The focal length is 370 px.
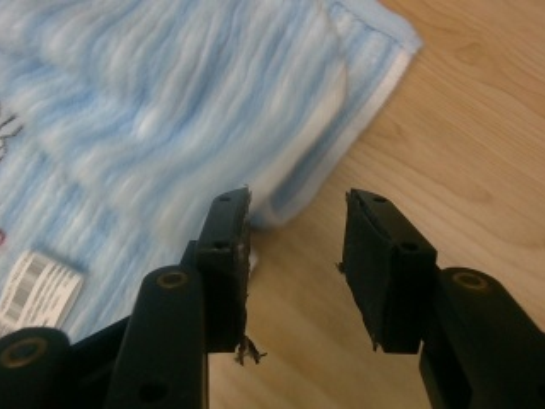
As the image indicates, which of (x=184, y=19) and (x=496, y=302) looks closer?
(x=496, y=302)

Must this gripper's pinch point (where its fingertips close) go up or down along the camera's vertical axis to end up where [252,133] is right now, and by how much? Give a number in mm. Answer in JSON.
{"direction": "up", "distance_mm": 41}

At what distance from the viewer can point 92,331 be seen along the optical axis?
149 millimetres

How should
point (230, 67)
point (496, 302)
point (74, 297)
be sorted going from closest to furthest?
point (496, 302) < point (74, 297) < point (230, 67)

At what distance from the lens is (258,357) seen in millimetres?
152

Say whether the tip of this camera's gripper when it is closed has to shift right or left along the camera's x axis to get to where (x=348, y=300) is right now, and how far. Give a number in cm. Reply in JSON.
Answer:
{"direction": "right", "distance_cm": 2.7}

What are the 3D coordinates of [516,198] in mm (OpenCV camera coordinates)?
(114, -3, 176)

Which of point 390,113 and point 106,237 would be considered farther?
point 390,113

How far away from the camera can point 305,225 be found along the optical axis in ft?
0.541

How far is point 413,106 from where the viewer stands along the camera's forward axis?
0.592ft

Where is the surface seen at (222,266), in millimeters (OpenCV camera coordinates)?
(-10, 13, 76)

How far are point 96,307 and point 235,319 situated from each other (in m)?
0.100

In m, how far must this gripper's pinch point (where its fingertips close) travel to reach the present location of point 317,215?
0.056

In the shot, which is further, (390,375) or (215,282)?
(390,375)

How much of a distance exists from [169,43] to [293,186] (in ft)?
0.293

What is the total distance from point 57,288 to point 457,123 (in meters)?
0.196

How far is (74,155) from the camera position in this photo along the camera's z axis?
0.160 metres

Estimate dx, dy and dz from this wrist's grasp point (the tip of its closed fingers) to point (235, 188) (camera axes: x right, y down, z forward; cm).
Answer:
(-2.1, -1.6, 4.8)

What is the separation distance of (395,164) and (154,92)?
11.7 cm

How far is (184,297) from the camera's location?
0.218ft

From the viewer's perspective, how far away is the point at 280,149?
0.165 m

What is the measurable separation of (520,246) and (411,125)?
74 mm

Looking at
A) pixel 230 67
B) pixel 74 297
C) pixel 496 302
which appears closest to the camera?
pixel 496 302

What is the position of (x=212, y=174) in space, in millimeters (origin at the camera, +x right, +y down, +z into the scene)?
(-27, -13, 162)

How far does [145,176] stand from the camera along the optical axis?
160mm

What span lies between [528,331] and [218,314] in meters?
0.055

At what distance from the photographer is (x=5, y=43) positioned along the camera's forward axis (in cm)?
16.8
